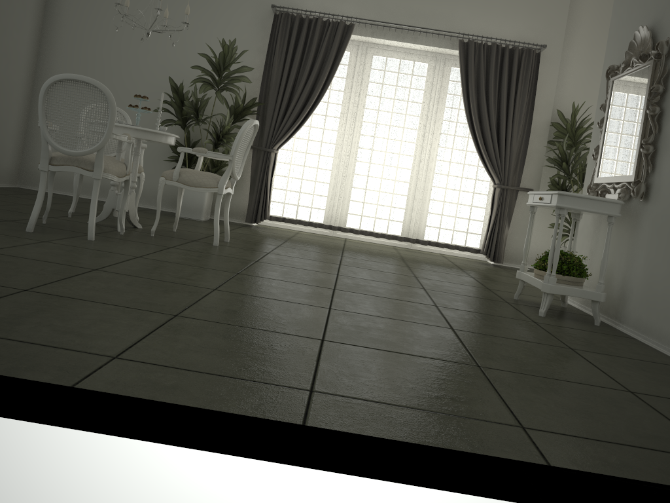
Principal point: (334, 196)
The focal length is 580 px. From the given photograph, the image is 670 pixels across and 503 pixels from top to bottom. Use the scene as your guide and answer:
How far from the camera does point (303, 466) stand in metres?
1.43

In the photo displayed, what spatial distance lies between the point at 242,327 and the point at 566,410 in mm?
1194

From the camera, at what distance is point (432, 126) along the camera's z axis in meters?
6.97

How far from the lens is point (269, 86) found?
6.93 meters

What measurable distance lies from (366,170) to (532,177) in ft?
6.66

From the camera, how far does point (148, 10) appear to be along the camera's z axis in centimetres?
718

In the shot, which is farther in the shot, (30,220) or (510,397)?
(30,220)

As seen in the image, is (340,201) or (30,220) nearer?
(30,220)

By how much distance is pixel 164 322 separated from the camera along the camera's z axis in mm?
2155

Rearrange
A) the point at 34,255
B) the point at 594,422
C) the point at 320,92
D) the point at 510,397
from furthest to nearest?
the point at 320,92
the point at 34,255
the point at 510,397
the point at 594,422

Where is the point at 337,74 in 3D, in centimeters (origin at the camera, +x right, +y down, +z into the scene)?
(3, -150, 706)

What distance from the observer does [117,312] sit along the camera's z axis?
2.20 m

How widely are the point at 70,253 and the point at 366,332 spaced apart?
1.83 m

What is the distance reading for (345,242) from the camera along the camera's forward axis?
6.83 meters

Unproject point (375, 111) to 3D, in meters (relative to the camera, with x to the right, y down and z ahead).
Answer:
(0.50, -1.03, 7.01)

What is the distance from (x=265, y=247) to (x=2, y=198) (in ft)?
9.08

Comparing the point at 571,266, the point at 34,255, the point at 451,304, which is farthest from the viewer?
the point at 571,266

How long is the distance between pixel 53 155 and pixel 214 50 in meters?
3.62

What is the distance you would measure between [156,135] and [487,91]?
4.05 metres

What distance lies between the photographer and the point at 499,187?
6.69 metres

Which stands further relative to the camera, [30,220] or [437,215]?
[437,215]

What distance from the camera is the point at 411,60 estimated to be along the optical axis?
23.1ft

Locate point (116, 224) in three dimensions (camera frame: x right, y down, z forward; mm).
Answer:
(-1868, 241, 4946)
